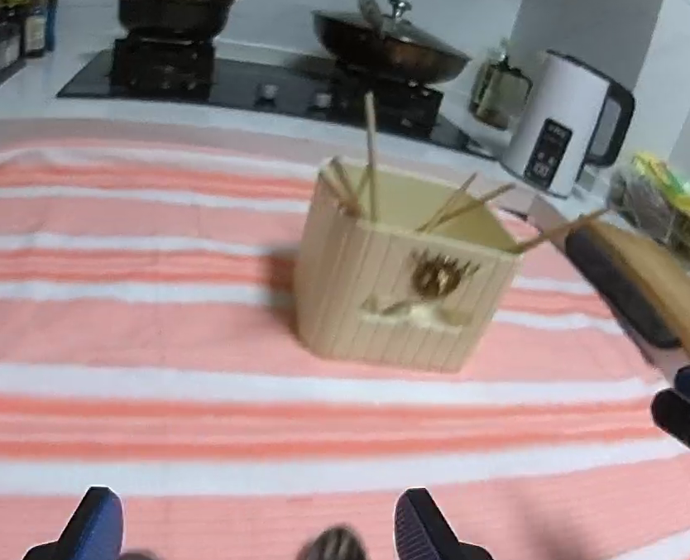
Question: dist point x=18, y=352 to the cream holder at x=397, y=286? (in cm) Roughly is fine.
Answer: approximately 29 centimeters

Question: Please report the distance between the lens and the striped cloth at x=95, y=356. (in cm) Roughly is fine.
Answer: approximately 34 centimeters

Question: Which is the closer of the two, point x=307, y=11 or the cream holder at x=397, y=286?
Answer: the cream holder at x=397, y=286

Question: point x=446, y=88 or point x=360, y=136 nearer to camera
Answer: point x=360, y=136

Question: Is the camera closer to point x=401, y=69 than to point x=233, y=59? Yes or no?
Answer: yes

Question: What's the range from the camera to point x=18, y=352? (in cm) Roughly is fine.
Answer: approximately 32 centimeters

